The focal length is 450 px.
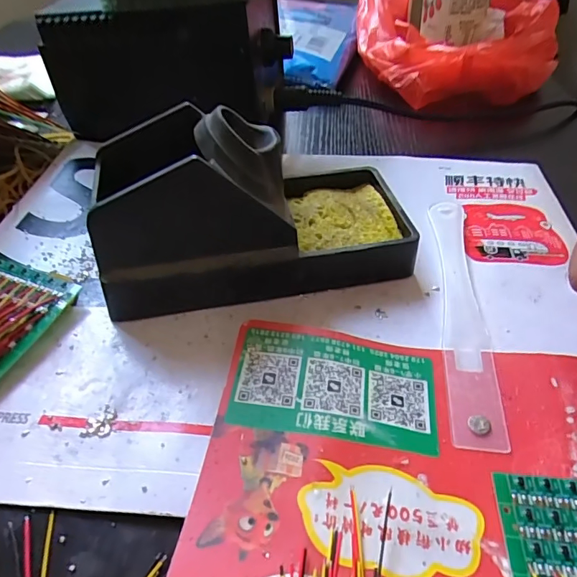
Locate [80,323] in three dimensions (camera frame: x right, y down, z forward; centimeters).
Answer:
(-9.7, 1.6, 21.0)

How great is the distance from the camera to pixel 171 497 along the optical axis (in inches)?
6.02

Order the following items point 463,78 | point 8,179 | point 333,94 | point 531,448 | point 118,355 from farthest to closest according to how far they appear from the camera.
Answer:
point 463,78
point 333,94
point 8,179
point 118,355
point 531,448

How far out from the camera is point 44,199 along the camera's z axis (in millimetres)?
273

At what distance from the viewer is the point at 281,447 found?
16.4 cm

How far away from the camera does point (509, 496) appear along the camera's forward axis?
150 mm

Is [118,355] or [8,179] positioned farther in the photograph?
[8,179]

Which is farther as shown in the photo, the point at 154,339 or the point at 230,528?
the point at 154,339

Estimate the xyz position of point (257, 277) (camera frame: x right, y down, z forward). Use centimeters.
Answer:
(-1.4, -0.5, 21.3)

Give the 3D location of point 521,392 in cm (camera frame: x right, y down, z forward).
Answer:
(9.4, 4.2, 18.0)

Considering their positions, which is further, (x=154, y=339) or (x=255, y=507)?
(x=154, y=339)

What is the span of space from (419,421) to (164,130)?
168mm

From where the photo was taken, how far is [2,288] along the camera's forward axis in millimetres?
214

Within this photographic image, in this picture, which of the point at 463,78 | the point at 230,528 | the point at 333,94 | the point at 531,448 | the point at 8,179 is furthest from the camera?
the point at 463,78

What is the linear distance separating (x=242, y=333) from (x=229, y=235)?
0.04 m

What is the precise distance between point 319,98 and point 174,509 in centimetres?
26.4

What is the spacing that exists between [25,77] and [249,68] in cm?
24.5

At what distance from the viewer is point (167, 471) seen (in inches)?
6.30

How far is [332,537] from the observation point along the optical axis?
142 mm

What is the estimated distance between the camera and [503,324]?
0.689 feet

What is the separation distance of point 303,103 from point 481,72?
0.544 ft

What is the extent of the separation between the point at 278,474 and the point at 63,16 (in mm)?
296

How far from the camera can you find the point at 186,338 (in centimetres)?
20.5
